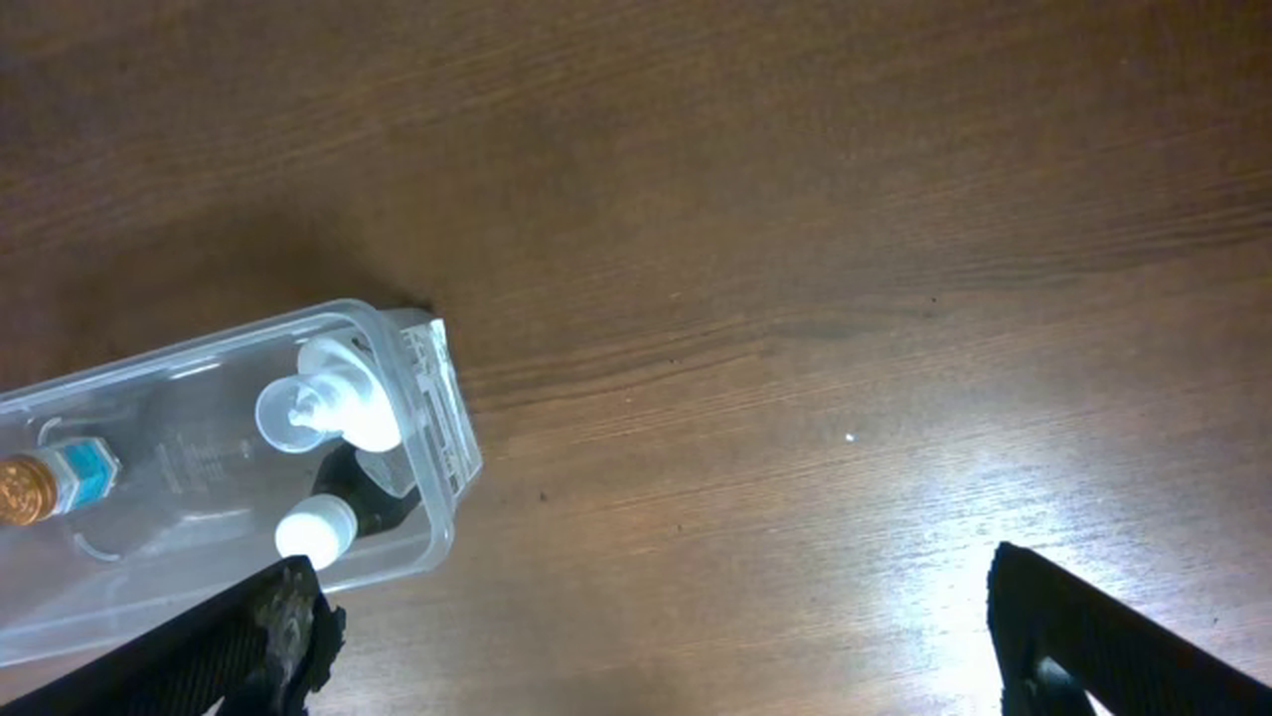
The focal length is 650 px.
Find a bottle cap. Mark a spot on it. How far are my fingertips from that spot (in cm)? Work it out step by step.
Where the fingertips would meet: pixel (628, 592), depth ≈ 9.5 cm
Bottle cap: pixel (315, 534), depth ≈ 28.8 cm
Forward = object depth - fingertip depth = 28.8 - 9.5 = 19.3 cm
Right of the fingertips ≈ -14.2 cm
Down from the fingertips ≈ 4.5 cm
Straight-line distance = √(forward² + right² + down²) = √(19.3² + (-14.2)² + 4.5²) = 24.4 cm
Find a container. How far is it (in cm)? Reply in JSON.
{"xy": [112, 565], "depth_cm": 43.2}
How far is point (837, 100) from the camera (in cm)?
35.1
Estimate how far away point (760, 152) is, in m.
0.358
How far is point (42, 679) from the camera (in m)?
0.451
